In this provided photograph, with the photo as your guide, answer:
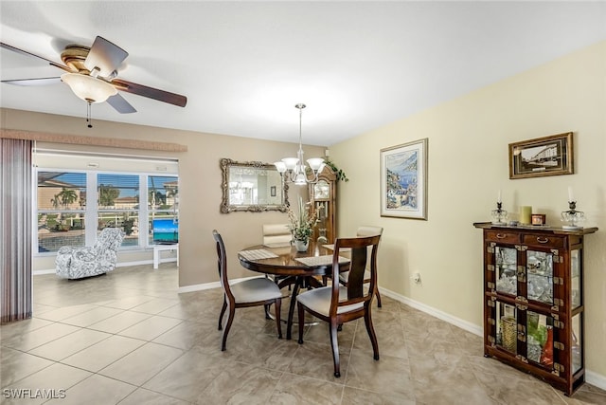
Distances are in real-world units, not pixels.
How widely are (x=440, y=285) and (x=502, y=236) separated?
1.07 metres

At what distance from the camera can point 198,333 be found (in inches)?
106

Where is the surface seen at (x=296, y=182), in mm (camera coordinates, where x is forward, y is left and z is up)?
(3080, 71, 231)

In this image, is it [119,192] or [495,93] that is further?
[119,192]

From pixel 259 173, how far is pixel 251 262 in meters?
2.33

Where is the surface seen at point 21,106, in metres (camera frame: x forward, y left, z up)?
(3.02, 3.21, 1.09)

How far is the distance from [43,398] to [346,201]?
158 inches

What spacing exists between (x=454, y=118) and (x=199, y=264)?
3.88 m

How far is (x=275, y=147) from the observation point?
4.64 m

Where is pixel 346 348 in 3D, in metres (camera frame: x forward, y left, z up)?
(2.38, -0.39, -1.31)

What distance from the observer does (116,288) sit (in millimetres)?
4211

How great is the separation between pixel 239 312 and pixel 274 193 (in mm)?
2089

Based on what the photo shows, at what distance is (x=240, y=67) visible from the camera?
219 centimetres

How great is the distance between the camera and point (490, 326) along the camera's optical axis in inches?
87.5

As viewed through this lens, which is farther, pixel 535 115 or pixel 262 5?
pixel 535 115

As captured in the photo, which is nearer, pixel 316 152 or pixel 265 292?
pixel 265 292

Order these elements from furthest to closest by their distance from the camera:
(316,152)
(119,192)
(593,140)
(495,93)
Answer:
(119,192), (316,152), (495,93), (593,140)

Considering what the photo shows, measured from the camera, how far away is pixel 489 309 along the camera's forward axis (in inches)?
87.9

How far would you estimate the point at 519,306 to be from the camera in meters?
2.03

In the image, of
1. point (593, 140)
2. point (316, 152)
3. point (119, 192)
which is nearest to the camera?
point (593, 140)

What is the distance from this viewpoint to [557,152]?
2041 mm

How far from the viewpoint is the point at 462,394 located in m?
1.81

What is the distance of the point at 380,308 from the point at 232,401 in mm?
2076
